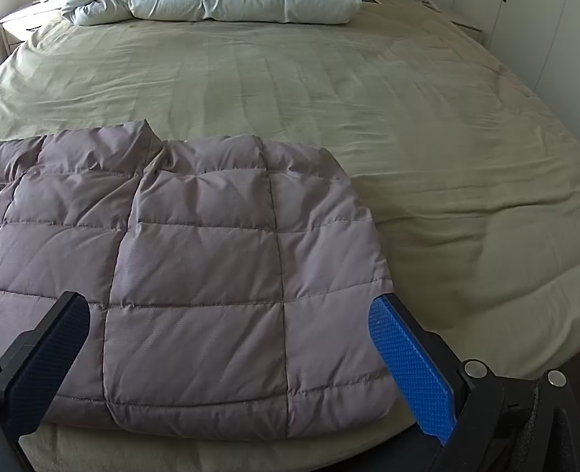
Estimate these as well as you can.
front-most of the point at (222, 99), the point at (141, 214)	the point at (141, 214)
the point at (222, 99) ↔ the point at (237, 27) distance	43.9cm
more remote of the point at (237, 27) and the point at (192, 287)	the point at (237, 27)
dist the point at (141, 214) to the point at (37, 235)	10.9cm
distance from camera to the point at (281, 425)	24.7cm
